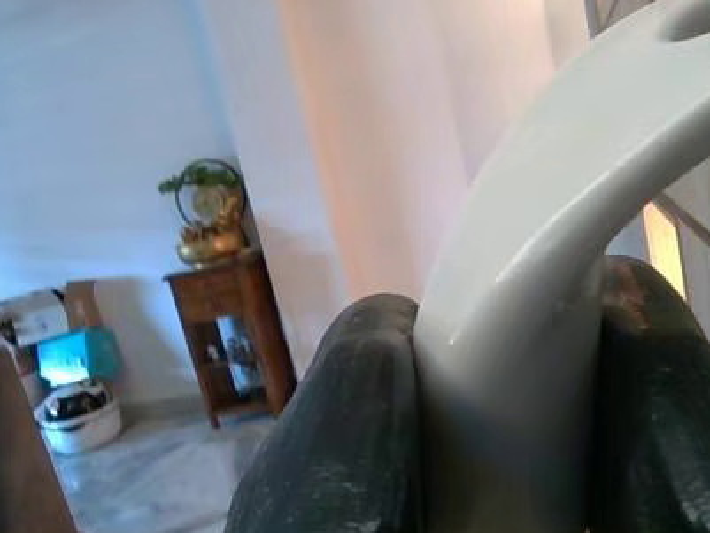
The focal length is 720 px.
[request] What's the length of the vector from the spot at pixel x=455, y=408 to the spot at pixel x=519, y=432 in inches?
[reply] 0.3 inches
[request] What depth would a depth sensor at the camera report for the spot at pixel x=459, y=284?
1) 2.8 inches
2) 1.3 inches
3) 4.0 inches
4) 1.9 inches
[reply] 1) 2.8 inches
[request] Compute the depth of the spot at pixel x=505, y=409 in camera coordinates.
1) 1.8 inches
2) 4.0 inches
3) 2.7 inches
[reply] 3) 2.7 inches
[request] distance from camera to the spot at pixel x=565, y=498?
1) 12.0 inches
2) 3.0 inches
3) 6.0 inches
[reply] 2) 3.0 inches
